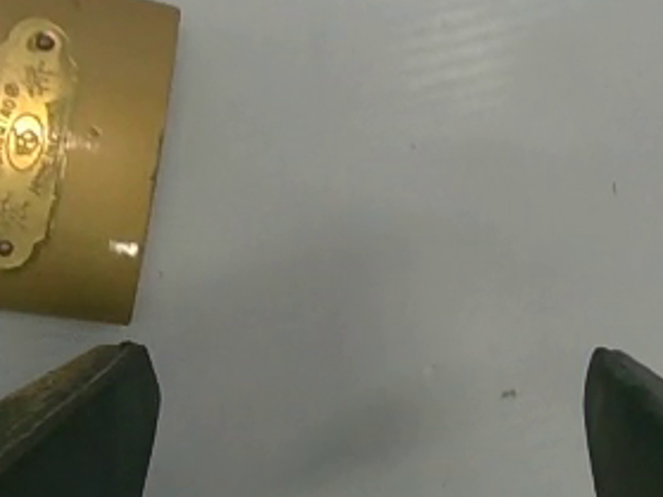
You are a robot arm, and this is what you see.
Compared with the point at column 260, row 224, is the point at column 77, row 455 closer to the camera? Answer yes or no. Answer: Yes
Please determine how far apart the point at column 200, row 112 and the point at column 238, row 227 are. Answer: Roughly 2.7 cm
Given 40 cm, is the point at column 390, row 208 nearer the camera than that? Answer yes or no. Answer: Yes
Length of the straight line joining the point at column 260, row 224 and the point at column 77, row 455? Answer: Roughly 10.2 cm
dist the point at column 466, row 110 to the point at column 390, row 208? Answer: Roughly 3.3 cm
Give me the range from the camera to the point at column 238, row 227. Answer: Roughly 21.2 cm
